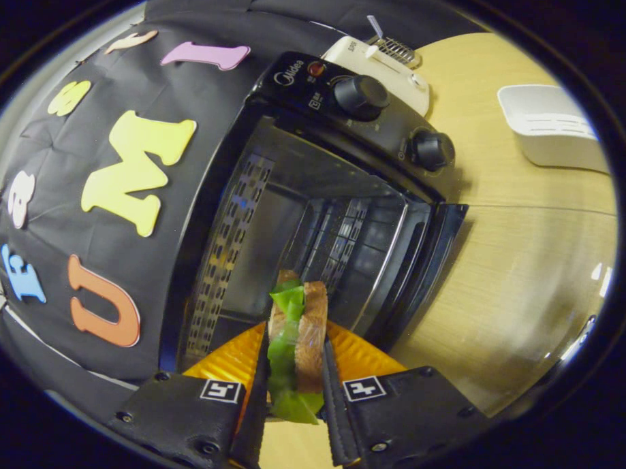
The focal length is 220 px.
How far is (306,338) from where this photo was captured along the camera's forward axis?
0.344ft

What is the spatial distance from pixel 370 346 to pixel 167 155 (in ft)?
1.891

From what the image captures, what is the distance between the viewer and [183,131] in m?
0.417

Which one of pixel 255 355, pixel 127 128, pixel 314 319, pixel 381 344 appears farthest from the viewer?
pixel 127 128

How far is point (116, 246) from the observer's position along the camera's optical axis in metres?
0.394

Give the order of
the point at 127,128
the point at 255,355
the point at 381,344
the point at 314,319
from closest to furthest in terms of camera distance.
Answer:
1. the point at 255,355
2. the point at 314,319
3. the point at 381,344
4. the point at 127,128

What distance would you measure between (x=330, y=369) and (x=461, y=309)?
0.151 m

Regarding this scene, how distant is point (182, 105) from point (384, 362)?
666mm

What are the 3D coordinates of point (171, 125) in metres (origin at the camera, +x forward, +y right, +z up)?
(0.403, -0.348, 0.324)

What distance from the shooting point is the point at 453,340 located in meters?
0.150

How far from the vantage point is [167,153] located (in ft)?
1.360

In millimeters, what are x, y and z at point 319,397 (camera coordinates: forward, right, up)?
(87, 8, -100)

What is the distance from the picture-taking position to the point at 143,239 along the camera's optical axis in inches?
16.62

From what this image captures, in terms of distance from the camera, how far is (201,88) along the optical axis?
400mm

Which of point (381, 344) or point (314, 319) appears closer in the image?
point (314, 319)

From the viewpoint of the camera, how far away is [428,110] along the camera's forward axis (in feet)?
0.720

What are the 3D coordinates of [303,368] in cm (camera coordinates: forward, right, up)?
(9.4, -0.2, -7.9)

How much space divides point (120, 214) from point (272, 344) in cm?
56.9

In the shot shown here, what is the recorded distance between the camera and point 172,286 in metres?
0.104

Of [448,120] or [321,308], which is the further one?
[448,120]

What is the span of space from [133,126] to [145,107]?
2.90 inches

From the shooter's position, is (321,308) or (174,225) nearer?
(321,308)

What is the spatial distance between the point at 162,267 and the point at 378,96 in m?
0.565
